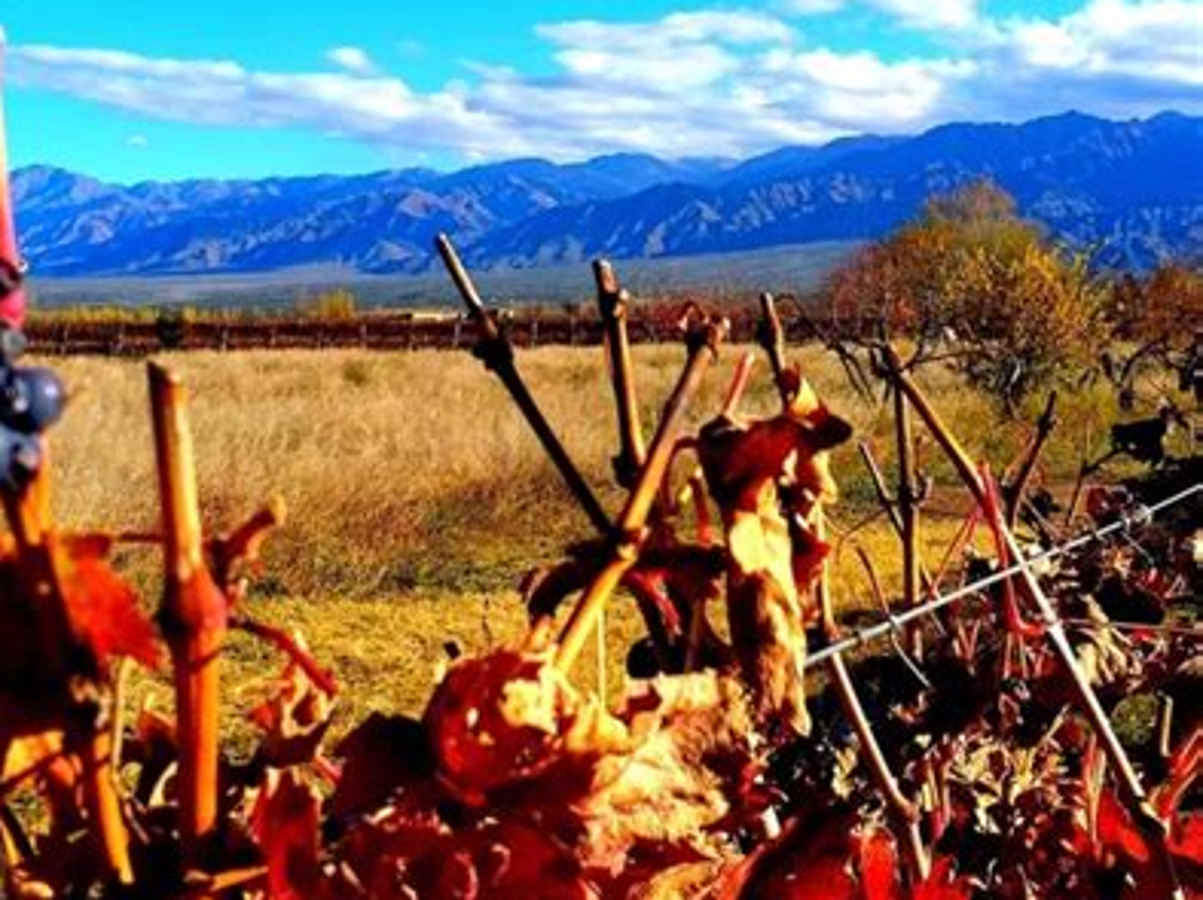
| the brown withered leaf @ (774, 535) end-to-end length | 4.7 in. |
